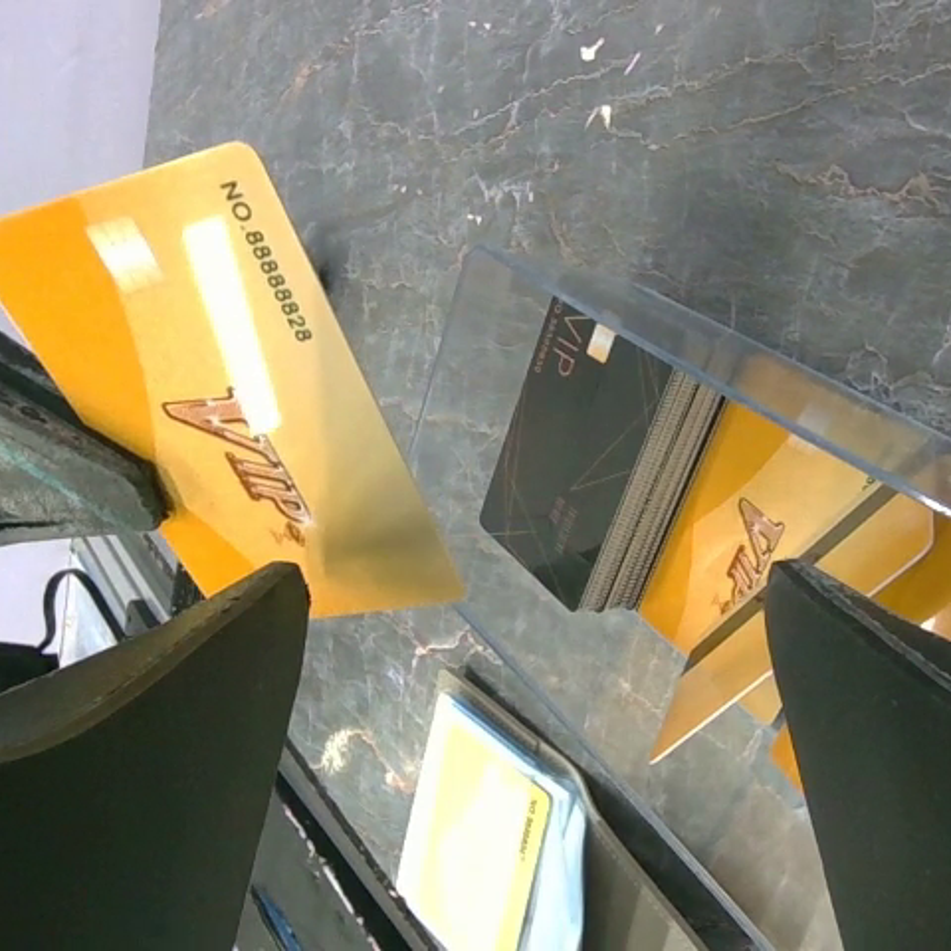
If the true camera distance of the orange-gold credit card at (x=226, y=377) were mistakenly recorded as the distance of the black credit card at (x=571, y=452), would the recorded value for the black credit card at (x=571, y=452) be too high or too low?

too low

If the photo is flipped horizontally, on which side of the orange-gold credit card at (x=226, y=377) would the black credit card at (x=571, y=452) appear: right or left?

left

Lowering the maximum range of a depth filter until one of the orange-gold credit card at (x=226, y=377) or the black credit card at (x=571, y=452) is dropped, which goes first?

the black credit card

Suppose the black credit card at (x=571, y=452) leans over sideways onto the orange-gold credit card at (x=226, y=377). Which side of the black credit card at (x=571, y=452) should be propped, right or left, camera's view?

left

